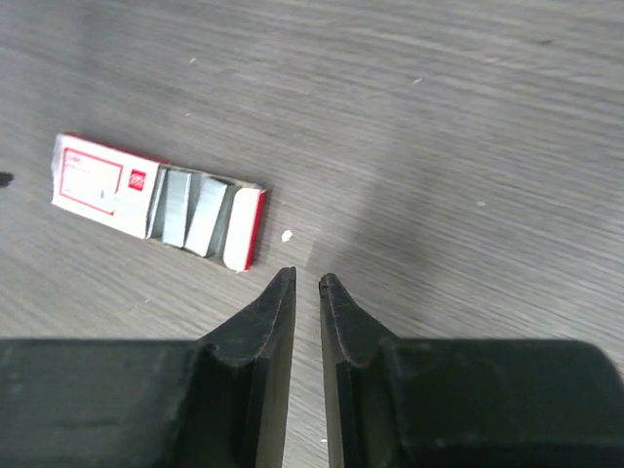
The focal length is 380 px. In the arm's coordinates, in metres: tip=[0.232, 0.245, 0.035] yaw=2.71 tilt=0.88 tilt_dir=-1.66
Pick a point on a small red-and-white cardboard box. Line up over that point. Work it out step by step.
Small red-and-white cardboard box: pixel (104, 184)
Where the gripper would land: (324, 272)
Error right in the picture: about -0.113 m
Error up in the picture: about 0.039 m
Picture right, in the arm's axes = (cos(yaw), sin(yaw)) = (cos(2.71), sin(2.71)) = (-0.908, 0.418)
Picture up, in the arm's axes = (-sin(yaw), cos(yaw)) = (-0.418, -0.908)
Move = error right * picture right + error up * picture up = -0.113 * (-0.908, 0.418) + 0.039 * (-0.418, -0.908) = (0.086, -0.083) m
New position = tip + move = (0.232, 0.245) + (0.086, -0.083) = (0.318, 0.162) m
Length of the move = sqrt(0.086^2 + (-0.083)^2) = 0.120 m
Already lined up (within 0.02 m)? 0.120 >= 0.02, so no
